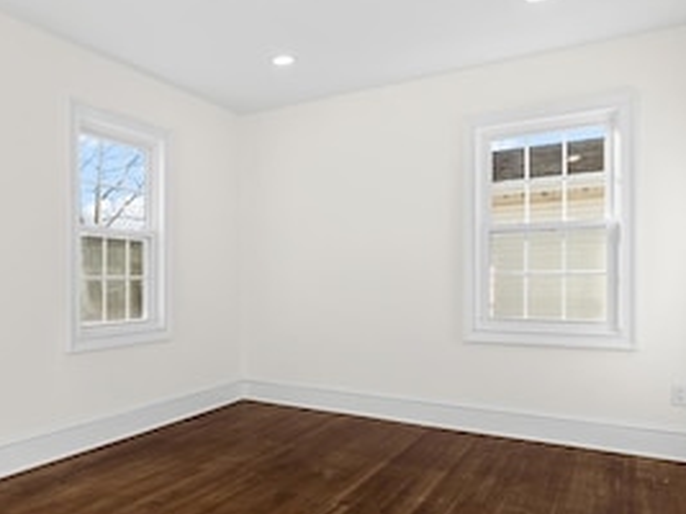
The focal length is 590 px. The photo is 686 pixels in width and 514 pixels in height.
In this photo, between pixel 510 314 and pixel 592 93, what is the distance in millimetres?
1544

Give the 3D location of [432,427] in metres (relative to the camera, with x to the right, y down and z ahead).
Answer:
(0.58, 1.28, 4.54)

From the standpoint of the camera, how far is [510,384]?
4433 mm

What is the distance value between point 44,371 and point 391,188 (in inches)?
115

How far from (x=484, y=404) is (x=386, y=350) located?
0.80 m

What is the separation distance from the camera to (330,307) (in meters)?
5.00

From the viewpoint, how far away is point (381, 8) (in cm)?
352

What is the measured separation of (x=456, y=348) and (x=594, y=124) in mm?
1756

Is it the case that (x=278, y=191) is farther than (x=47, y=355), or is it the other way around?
(x=278, y=191)

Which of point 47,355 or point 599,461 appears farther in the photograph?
point 599,461

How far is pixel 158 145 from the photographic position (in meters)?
4.38

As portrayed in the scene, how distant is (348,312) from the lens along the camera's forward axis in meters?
4.94

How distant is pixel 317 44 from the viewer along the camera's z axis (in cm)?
396

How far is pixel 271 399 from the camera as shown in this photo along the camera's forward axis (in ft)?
17.0

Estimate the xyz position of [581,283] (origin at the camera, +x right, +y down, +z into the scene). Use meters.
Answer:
(1.50, 0.20, 4.40)

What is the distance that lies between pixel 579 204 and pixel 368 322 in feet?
5.50

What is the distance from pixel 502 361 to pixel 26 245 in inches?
131

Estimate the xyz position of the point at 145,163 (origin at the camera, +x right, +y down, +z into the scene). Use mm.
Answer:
(-1570, -718, 4323)

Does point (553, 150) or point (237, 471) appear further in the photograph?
point (553, 150)

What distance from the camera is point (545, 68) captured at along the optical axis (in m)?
4.44

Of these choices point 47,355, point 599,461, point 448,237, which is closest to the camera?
point 47,355

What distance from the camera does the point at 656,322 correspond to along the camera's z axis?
4.13m

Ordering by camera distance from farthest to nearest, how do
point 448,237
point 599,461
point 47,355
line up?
point 448,237, point 599,461, point 47,355
